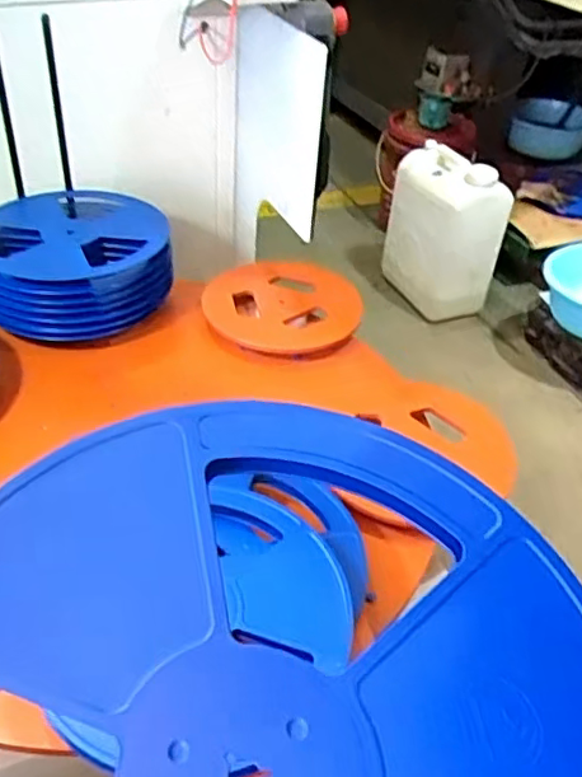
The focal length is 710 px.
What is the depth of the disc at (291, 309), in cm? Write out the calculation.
Opposite edges: (201, 309), (363, 309)
Real size: about 28.7 cm
Size in pixels = 363 - 201 = 162 px
Distance = focal length * real size / size in pixels = 710 * 28.7 / 162 = 125.8 cm
